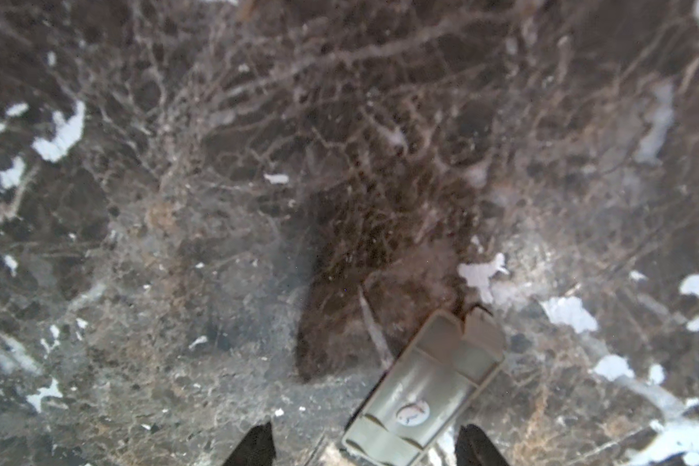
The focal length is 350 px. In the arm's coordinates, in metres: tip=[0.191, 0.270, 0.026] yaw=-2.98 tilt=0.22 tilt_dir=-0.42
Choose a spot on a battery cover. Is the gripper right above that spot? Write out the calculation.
Battery cover: at (424, 392)
Going straight down, the gripper lands at: (368, 399)
Offset right in the image ≈ 0.017 m
Offset up in the image ≈ 0.006 m
Image right, in the arm's axes = (cos(yaw), sin(yaw)) = (cos(-2.98), sin(-2.98)) = (-0.987, -0.161)
Image up, in the arm's axes = (-sin(yaw), cos(yaw)) = (0.161, -0.987)
Move = offset right × image right + offset up × image up = 0.017 × (-0.987, -0.161) + 0.006 × (0.161, -0.987) = (-0.016, -0.009) m
Target = tip + move = (0.191, 0.270) + (-0.016, -0.009) = (0.175, 0.261) m
Distance to move = √((-0.016)² + (-0.009)²) = 0.018 m
Lined up (within 0.02 m)? 0.018 < 0.02, so yes
